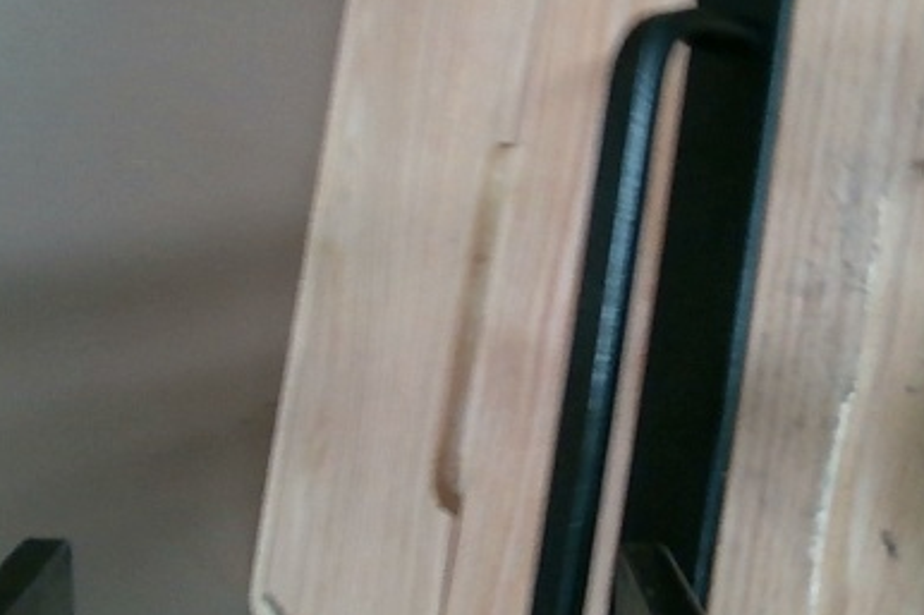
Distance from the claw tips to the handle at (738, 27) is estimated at 0.14m.
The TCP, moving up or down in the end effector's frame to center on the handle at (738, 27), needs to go 0.09m up.
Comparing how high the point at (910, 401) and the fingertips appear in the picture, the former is higher.
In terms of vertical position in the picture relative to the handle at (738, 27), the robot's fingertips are further down.
